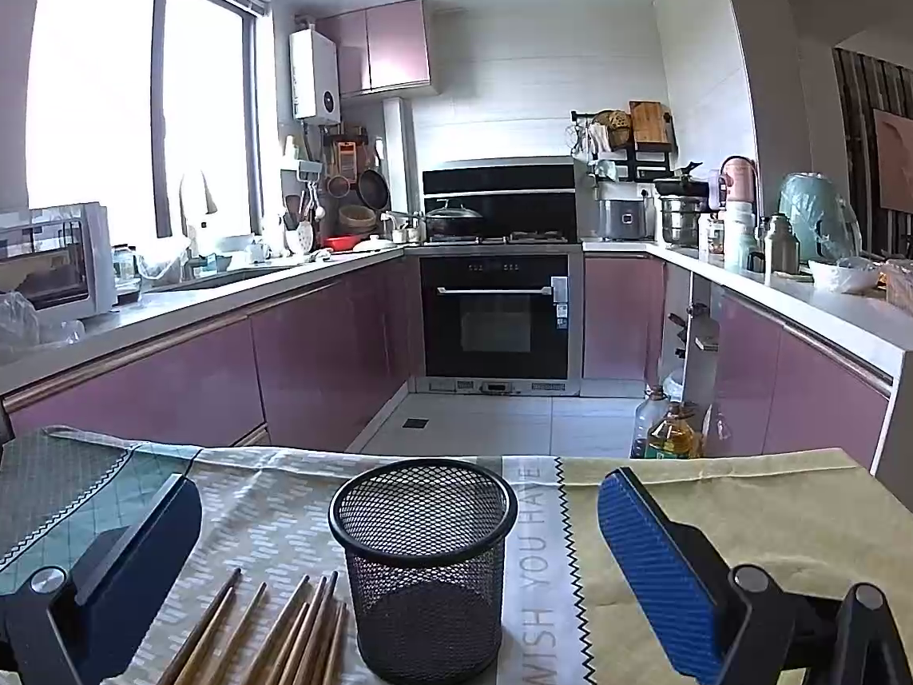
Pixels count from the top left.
Is the oven near (502,310) small enough across to fit a 6 feet opening? Format: JSON
Answer: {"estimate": true}
I'd like to know the distance between the wooden chopstick near (289,616) and the oven near (502,310). (Unit: feet) Format: JSON
Answer: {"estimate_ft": 7.3}
Which object lies further away from the lens, the wooden chopstick near (289,616) or the oven near (502,310)? Format: JSON
Answer: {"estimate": "oven"}
